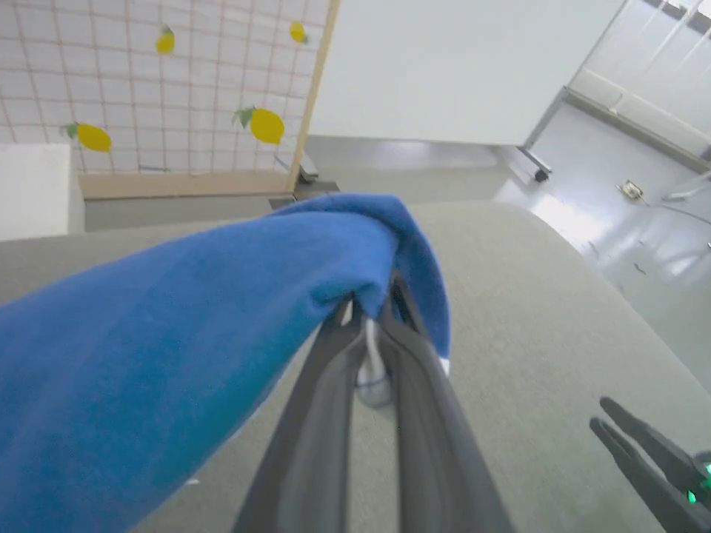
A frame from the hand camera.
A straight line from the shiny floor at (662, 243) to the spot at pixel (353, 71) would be 171.0 centimeters long.
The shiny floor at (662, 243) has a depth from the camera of 169.3 centimeters.
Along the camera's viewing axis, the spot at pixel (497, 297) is 42.4 centimeters out.
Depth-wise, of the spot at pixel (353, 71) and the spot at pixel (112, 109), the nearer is the spot at pixel (112, 109).
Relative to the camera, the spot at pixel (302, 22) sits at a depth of 65.8 centimeters.
